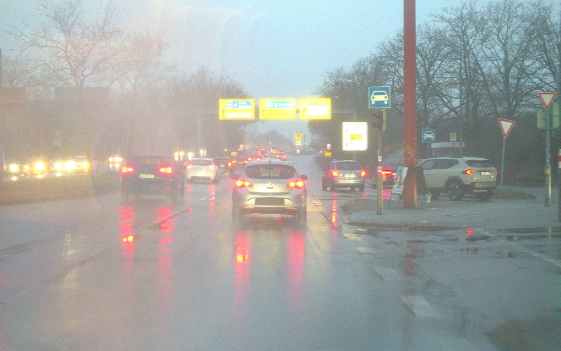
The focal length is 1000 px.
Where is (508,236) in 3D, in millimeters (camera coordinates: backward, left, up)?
(-39719, -9116, -2542)

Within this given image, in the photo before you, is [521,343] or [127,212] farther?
[127,212]

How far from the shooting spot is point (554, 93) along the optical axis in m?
30.7

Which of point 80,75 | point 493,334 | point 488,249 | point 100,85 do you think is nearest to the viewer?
point 493,334

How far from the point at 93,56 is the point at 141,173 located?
1041 inches

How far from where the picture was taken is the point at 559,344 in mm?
7982

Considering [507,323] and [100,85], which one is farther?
[100,85]

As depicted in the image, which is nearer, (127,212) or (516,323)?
(516,323)

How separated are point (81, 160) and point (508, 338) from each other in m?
71.0

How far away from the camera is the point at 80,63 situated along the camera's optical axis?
59381 millimetres

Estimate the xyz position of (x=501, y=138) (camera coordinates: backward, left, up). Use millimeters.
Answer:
(-39760, -8868, 1315)

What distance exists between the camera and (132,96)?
230 feet

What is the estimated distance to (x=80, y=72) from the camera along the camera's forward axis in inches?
2231

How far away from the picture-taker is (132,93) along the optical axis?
72072 mm

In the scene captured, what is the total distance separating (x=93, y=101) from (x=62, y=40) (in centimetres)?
402

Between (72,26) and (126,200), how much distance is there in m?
29.4

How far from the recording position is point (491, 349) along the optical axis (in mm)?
8335

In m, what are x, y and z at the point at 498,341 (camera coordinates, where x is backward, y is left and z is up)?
(-8.53, -1.88, -1.43)

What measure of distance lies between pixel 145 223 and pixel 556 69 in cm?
1373

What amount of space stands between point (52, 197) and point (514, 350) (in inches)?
1021

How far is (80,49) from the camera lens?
55.3m

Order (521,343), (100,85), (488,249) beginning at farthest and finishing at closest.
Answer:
(100,85) → (488,249) → (521,343)

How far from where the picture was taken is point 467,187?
3635 centimetres
